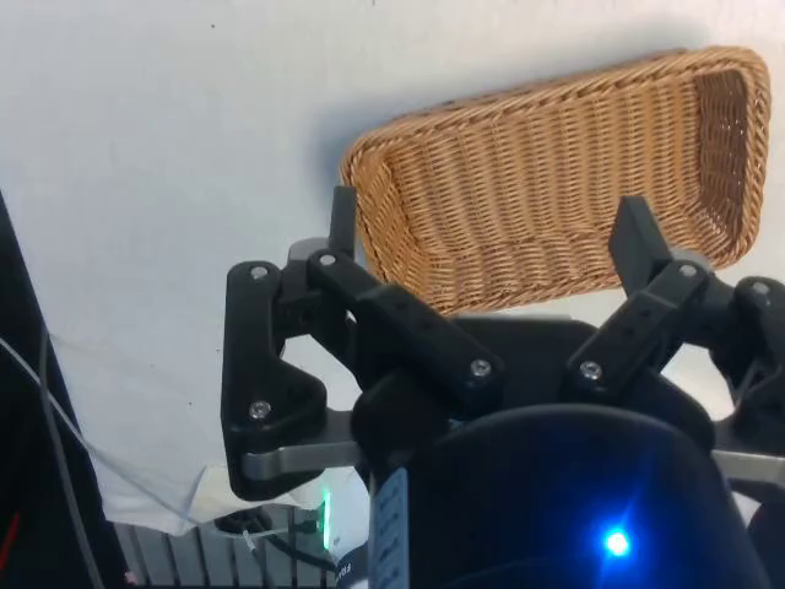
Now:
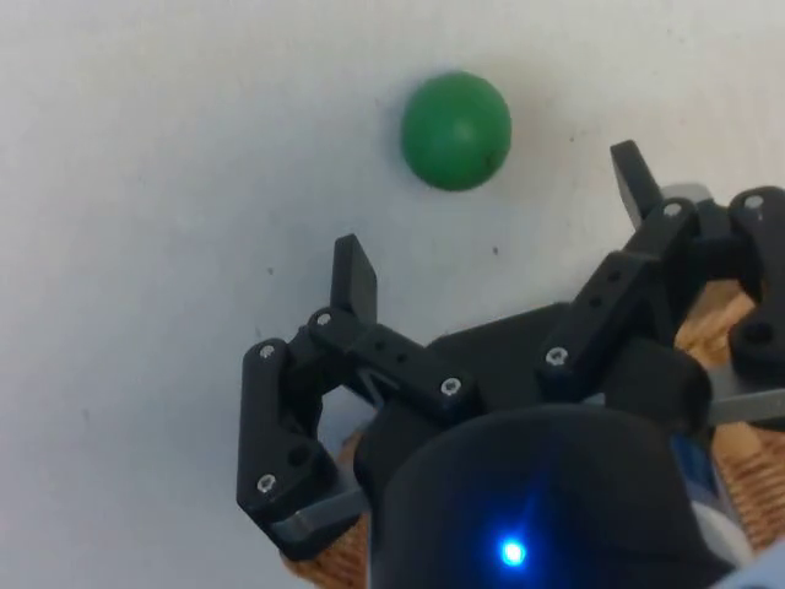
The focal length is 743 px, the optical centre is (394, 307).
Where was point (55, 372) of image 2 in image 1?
out of view
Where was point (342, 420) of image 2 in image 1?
[392, 102]
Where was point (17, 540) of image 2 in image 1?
[84, 133]
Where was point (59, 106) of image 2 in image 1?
out of view
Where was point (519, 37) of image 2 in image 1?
out of view
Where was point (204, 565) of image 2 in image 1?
[222, 209]
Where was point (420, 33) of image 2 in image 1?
out of view
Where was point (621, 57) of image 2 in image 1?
out of view
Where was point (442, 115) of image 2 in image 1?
out of view
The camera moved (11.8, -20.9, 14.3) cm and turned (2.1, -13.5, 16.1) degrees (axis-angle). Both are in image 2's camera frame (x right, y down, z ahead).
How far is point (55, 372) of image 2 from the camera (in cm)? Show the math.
In image 1: out of view, so can't triangulate
Depth ≈ 38.7 cm
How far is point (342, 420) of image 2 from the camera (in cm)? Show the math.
In image 1: (392, 102)
Lens distortion: small
With the camera's turn undone = (392, 102) rotated by (-2.1, 13.5, -16.1) degrees = (513, 111)
Disparity in y = 111 − 420 = -309 px
Pixels from centre = 111 − 307 = -196 px
Depth = (focal length × move down − pixels from centre × move ahead) / disparity = (743 × (-20.9) − (-196) × 14.3) / (-309) = (-15528.7 − (-2802.8)) / (-309) = -12725.9 / (-309) = 41.2 cm
